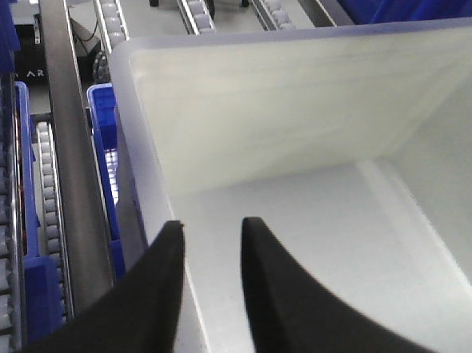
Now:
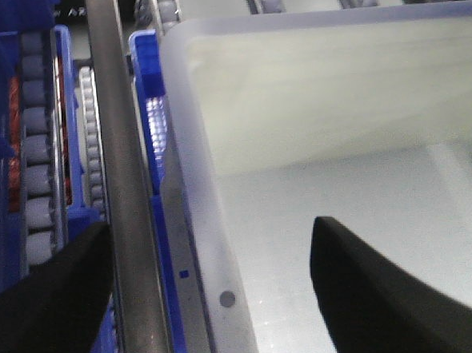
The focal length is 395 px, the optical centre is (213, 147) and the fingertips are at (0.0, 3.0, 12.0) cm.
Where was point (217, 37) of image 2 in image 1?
[158, 51]
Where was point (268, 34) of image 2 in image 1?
[203, 49]
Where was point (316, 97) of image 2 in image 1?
[249, 111]
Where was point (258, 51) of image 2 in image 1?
[196, 64]
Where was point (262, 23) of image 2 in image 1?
[198, 41]
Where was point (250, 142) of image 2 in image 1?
[196, 157]
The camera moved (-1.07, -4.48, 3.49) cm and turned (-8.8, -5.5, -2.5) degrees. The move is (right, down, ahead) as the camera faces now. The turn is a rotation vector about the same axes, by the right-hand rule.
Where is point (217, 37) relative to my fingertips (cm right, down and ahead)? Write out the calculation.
Same point in image 1: (158, 51)
Lens distortion: small
Without the rotation = (158, 51) rotated by (8.8, 5.5, 2.5) degrees = (200, -17)
Disparity in y = -17 - 37 = -54 px
Pixels from centre = -17 - 147 = -164 px
Depth = (focal length * move down - pixels from centre * move ahead) / disparity = (395 * (-4.48) - (-164) * 3.49) / (-54) = (-1769.6 - (-572.36)) / (-54) = -1197.24 / (-54) = 22.2 cm
Right of the camera = (x - centre x) * depth / focal length = (217 - 213) * 22.2 / 395 = 0.2 cm
Down from the camera = (y - centre y) * depth / focal length = (37 - 147) * 22.2 / 395 = -6.2 cm
From the fingertips = (right, down, depth) - fingertips = (0.2, -6.2, 22.2) - (0.0, 3.0, 12.0) = (0.2, -9.2, 10.2) cm
Would closing now pinch that exact spot? no
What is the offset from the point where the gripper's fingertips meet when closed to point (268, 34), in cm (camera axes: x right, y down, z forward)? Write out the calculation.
Same point in image 1: (203, 49)
Lens distortion: small
Without the rotation = (203, 49) rotated by (8.8, 5.5, 2.5) degrees = (247, -18)
Disparity in y = -18 - 34 = -52 px
Pixels from centre = -18 - 147 = -165 px
Depth = (focal length * move down - pixels from centre * move ahead) / disparity = (395 * (-4.48) - (-165) * 3.49) / (-52) = (-1769.6 - (-575.85)) / (-52) = -1193.75 / (-52) = 23.0 cm
Right of the camera = (x - centre x) * depth / focal length = (268 - 213) * 23.0 / 395 = 3.2 cm
Down from the camera = (y - centre y) * depth / focal length = (34 - 147) * 23.0 / 395 = -6.6 cm
From the fingertips = (right, down, depth) - fingertips = (3.2, -6.6, 23.0) - (0.0, 3.0, 12.0) = (3.2, -9.6, 11.0) cm
Would closing now pinch that exact spot? no
